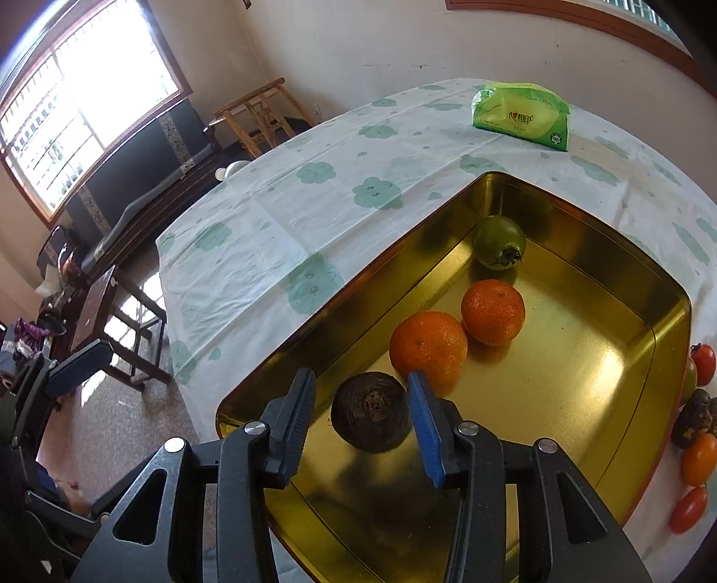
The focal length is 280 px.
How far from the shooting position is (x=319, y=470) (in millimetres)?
136

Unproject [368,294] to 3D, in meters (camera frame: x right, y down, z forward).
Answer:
(0.005, -0.005, 0.150)

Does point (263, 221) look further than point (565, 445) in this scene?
Yes

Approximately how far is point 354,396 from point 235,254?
212mm

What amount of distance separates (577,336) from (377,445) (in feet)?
0.456

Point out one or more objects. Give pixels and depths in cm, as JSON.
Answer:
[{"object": "green tomato", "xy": [498, 242], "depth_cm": 15.3}, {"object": "tabletop", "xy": [269, 233], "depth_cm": 26.2}, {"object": "dark fruit", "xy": [370, 413], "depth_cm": 11.5}, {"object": "gold-lined tin", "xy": [583, 359], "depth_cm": 12.6}]

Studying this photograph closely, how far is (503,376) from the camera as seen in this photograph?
0.454 ft

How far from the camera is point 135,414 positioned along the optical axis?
0.923 meters

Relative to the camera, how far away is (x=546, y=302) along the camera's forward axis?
152 mm

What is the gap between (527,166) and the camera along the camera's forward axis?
0.231m

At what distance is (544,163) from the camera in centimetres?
22.9

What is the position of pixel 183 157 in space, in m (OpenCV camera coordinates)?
(-1.493, -1.238, 1.736)

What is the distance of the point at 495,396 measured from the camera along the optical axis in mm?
134

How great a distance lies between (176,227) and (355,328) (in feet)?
1.215

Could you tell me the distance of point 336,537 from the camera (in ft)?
0.364

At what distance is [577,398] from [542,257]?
10.3 centimetres

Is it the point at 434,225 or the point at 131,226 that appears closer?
the point at 434,225

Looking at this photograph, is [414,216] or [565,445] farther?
[414,216]
